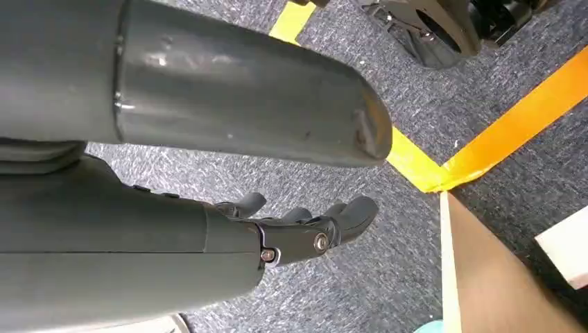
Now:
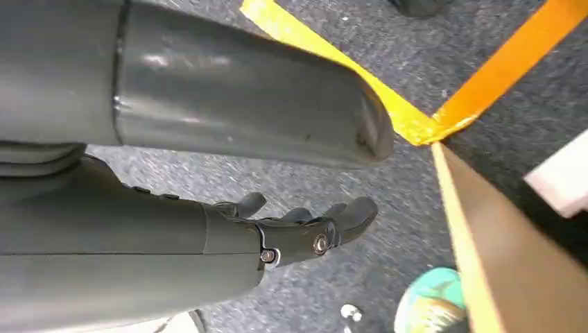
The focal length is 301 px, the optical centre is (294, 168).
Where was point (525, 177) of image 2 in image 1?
[537, 238]
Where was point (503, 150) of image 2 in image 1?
[514, 206]
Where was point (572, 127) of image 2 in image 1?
[587, 191]
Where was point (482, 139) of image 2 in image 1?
[492, 193]
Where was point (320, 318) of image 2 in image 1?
out of view
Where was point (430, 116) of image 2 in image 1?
[440, 165]
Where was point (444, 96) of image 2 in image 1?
[456, 146]
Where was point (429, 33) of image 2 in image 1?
[444, 84]
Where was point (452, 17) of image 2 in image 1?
[467, 71]
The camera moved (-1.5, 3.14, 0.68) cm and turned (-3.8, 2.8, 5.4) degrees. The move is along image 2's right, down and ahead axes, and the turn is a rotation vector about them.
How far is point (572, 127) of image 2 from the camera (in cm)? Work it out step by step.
Match in image 1: (587, 191)
Lens distortion: small
With the camera's turn undone = (587, 191) rotated by (3.8, -2.8, -5.4) degrees = (560, 145)
Parallax in y = 145 - 127 = 18 px
Pixels from centre = 145 - 168 = -23 px
Depth = (focal length * move down - pixels from centre * move ahead) / parallax = (301 * 3.14 - (-23) * 0.68) / 18 = (945.14 - (-15.64)) / 18 = 960.78 / 18 = 53.4 cm
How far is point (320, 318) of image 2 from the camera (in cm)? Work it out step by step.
Match in image 1: out of view, so can't triangulate
Estimated depth ≈ 85.9 cm
